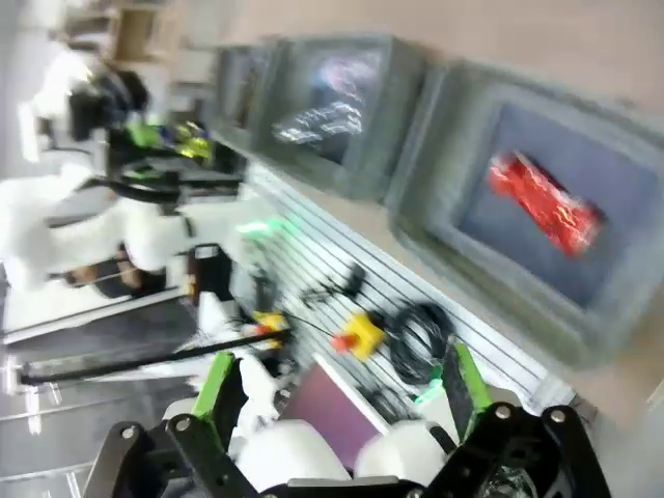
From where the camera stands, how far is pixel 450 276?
376 millimetres

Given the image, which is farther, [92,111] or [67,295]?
[67,295]

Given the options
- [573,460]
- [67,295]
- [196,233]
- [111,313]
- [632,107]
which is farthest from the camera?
[111,313]

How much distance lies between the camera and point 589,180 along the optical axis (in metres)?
0.307

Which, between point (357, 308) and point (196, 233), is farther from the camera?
point (196, 233)

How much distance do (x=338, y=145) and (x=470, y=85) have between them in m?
0.265

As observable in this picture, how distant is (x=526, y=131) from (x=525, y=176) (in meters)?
0.062

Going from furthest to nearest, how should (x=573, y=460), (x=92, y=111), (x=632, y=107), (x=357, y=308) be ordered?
(x=357, y=308) > (x=92, y=111) > (x=632, y=107) > (x=573, y=460)

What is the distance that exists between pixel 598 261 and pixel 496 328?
5.92 inches

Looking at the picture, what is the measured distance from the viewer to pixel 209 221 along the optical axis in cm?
99.8

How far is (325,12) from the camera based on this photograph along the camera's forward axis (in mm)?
595

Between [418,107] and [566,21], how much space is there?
0.216m

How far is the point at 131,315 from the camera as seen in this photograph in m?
3.700

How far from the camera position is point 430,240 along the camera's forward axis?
461mm

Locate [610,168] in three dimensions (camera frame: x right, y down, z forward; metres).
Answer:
(0.268, -0.084, 0.287)

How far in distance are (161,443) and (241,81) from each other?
912mm

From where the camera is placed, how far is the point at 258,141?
2.099 feet

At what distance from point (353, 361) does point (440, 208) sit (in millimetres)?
495

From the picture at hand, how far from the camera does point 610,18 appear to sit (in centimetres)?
25.0

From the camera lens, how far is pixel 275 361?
3.496 ft

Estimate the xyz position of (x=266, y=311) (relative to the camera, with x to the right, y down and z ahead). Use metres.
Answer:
(-0.204, 0.171, 1.134)

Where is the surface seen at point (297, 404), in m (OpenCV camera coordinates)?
(-0.087, 0.365, 0.877)

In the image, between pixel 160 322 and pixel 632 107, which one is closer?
pixel 632 107
